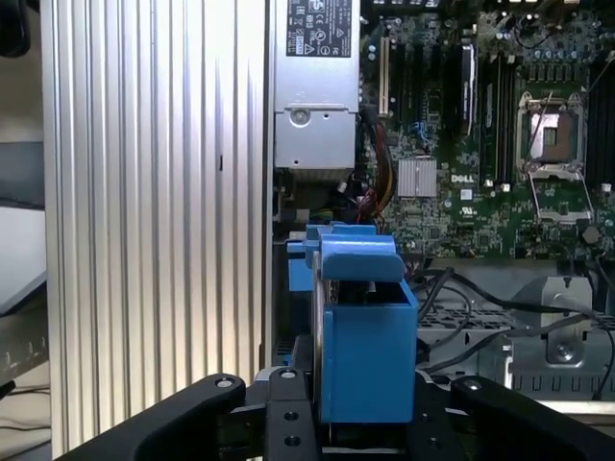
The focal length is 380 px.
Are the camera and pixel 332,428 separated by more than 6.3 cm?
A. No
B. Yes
B
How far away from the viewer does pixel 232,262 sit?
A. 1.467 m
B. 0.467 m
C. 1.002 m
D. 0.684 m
B
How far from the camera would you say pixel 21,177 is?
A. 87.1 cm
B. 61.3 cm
B
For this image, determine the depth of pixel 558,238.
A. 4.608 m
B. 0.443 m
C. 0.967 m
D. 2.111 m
B
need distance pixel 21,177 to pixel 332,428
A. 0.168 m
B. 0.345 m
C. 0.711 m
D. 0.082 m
C
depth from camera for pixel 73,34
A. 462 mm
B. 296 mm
A
